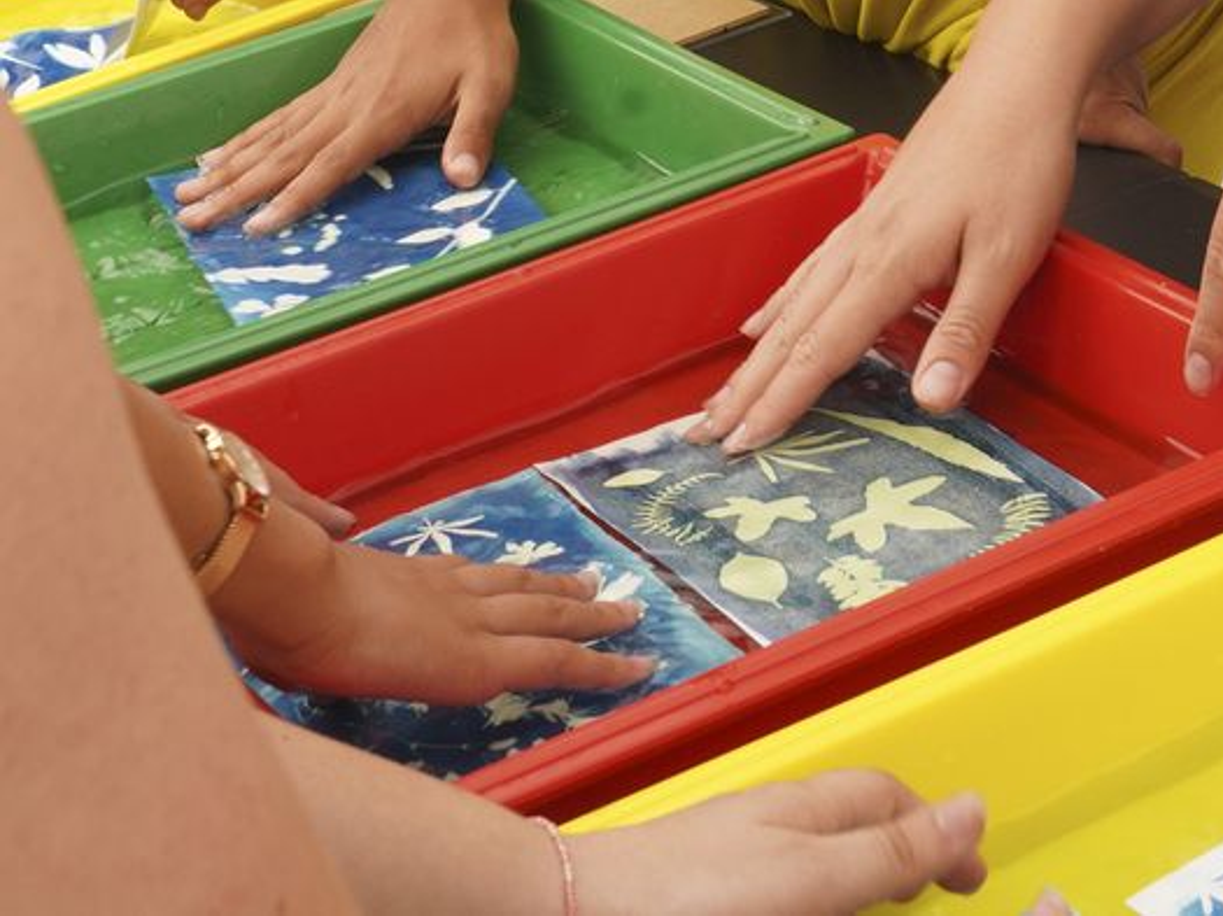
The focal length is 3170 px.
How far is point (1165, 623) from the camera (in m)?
0.925
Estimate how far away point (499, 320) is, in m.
1.136
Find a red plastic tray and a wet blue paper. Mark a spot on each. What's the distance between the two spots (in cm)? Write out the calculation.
Red plastic tray: pixel (686, 343), depth ≈ 118.4 cm
Wet blue paper: pixel (821, 504), depth ≈ 108.4 cm
Gap in the image plane ≈ 7.7 cm
Depth gap = 118.4 - 108.4 = 10.0 cm
Straight-line distance = √(gap in the image plane² + depth gap²) = √(7.7² + 10.0²) = 12.6 cm
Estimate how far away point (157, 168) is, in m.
1.347
